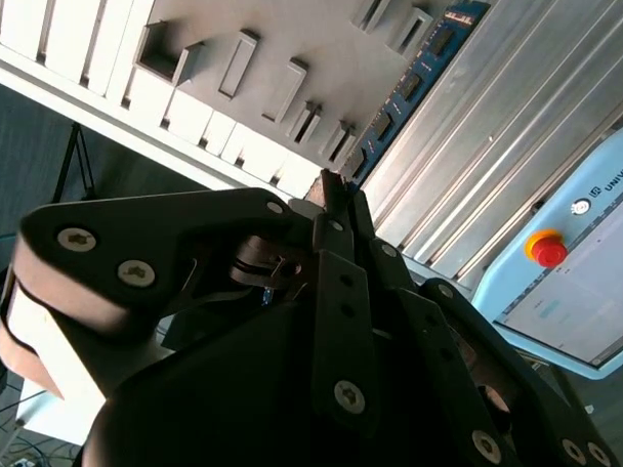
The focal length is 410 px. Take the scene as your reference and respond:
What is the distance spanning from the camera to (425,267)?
46.6 cm

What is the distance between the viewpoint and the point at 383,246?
0.134 m

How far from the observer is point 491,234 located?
0.438 metres

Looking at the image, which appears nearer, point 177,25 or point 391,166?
point 177,25

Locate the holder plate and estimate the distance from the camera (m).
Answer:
(291, 30), 0.336 m

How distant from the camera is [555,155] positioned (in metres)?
0.391

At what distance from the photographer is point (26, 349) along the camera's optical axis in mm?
86

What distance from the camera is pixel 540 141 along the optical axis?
384 millimetres

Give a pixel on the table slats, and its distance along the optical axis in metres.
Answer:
(515, 122), 0.375 metres

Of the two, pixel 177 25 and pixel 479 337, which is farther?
pixel 177 25

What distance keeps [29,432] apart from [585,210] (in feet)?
8.684

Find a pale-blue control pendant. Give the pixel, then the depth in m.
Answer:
(587,285), 0.434 m

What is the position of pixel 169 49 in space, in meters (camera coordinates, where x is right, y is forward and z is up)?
(-0.123, 0.348, 0.160)

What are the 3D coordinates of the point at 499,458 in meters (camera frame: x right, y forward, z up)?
(0.032, 0.069, -0.038)

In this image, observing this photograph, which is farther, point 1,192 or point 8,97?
point 1,192

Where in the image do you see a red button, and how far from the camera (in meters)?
[548, 249], 0.384 meters

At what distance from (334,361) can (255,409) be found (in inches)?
0.65

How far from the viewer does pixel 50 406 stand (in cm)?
178.2

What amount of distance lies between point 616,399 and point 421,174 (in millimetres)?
2253

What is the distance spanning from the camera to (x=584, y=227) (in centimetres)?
39.3

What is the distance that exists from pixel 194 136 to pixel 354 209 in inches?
11.53
